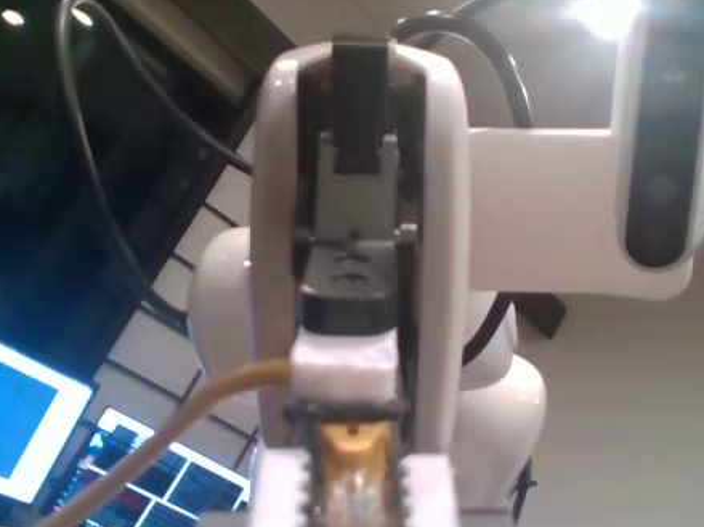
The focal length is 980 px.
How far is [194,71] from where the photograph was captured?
3234 millimetres

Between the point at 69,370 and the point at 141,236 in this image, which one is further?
the point at 141,236

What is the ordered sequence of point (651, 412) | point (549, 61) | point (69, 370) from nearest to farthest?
point (69, 370) → point (549, 61) → point (651, 412)

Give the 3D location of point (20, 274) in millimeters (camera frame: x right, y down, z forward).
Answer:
(-1037, 35, 3101)

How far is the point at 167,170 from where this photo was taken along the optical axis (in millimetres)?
3416

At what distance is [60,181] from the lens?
3164 mm

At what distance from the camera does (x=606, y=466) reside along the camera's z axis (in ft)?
9.942

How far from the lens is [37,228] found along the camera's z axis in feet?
10.275

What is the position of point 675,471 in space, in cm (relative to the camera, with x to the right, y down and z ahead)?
(94.9, 61.0, 286.5)

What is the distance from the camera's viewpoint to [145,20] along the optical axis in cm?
309.7

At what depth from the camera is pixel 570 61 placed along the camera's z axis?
8.776 feet

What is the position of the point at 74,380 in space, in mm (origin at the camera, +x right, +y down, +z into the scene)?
(-668, 282, 2387)

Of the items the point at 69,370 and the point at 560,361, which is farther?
the point at 560,361

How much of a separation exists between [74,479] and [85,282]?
733mm

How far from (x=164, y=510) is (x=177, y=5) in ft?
5.114

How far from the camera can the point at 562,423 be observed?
3231 mm

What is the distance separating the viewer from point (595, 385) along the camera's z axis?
322.4 centimetres

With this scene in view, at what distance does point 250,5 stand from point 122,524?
5.060 feet

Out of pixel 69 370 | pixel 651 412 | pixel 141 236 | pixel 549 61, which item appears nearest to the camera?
pixel 69 370

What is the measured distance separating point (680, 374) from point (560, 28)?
1.162m

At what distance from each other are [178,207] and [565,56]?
1.461 metres

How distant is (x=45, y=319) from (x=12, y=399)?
2.900 feet
